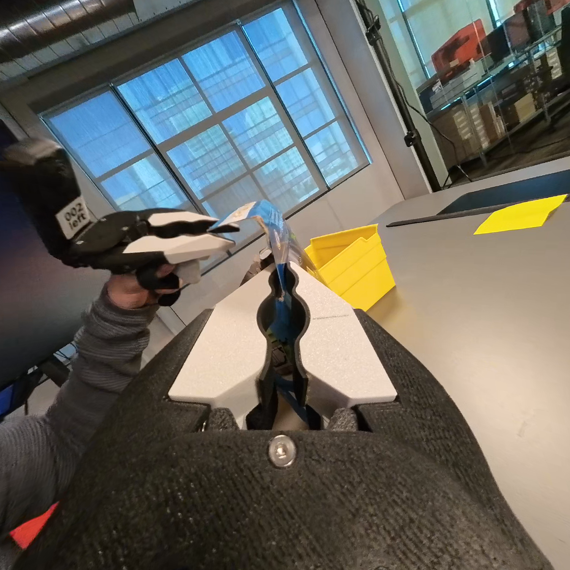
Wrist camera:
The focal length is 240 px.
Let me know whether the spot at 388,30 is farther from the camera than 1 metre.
Yes.

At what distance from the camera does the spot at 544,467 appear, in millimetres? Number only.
132

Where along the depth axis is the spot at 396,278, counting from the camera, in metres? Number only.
0.391

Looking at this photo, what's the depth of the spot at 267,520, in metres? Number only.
0.041

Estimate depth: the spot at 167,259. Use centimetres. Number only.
22.3

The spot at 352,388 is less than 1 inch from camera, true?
No.

